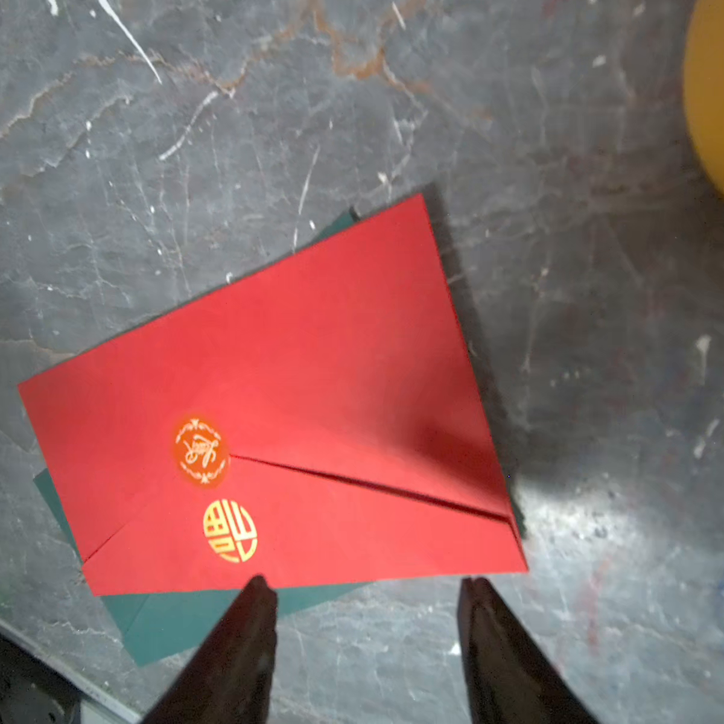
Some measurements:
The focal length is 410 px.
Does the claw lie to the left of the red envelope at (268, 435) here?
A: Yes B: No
B
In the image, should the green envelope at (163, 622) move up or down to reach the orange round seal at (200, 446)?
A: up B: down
A
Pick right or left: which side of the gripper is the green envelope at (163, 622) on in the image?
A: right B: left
B
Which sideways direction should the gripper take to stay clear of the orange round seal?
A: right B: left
A
